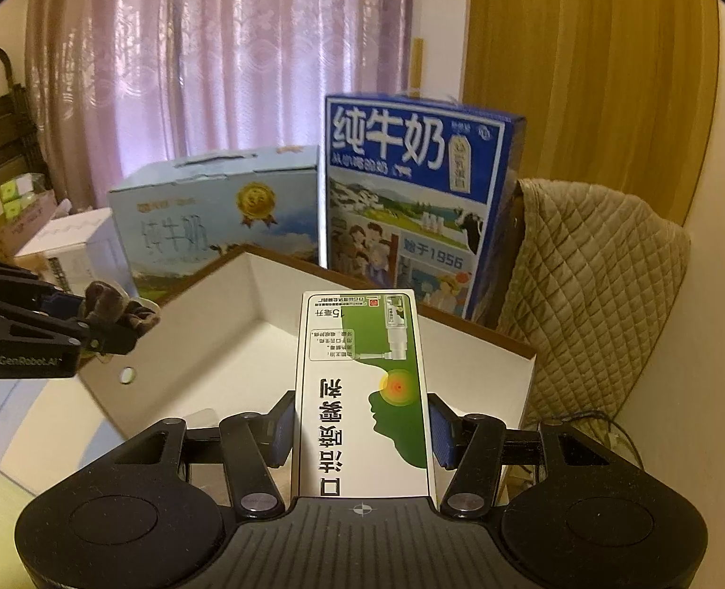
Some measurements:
Along the camera's viewing axis, the spot at pixel 450,137 is 33 centimetres out.
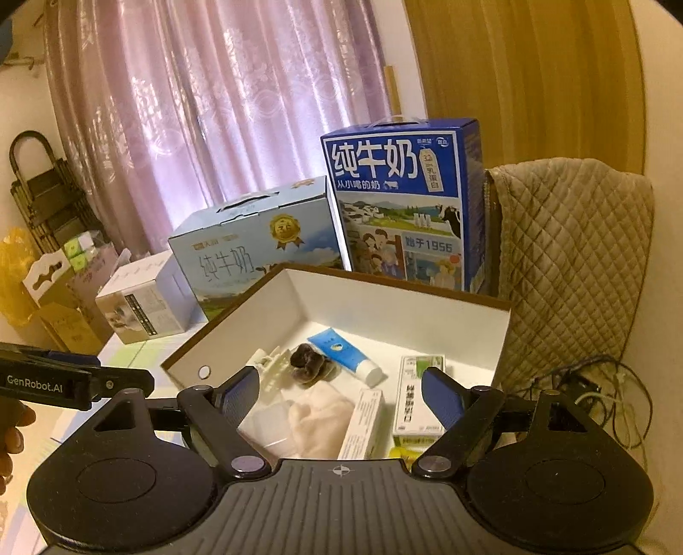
Along the camera's viewing axis, the spot at pixel 506,92 is 40 centimetres out.
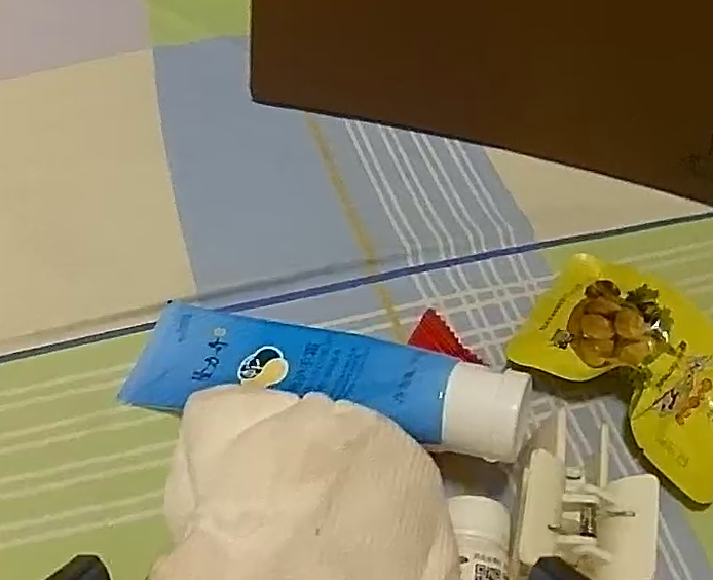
Along the camera's viewing axis, the spot at pixel 12,465 is 24 centimetres out.
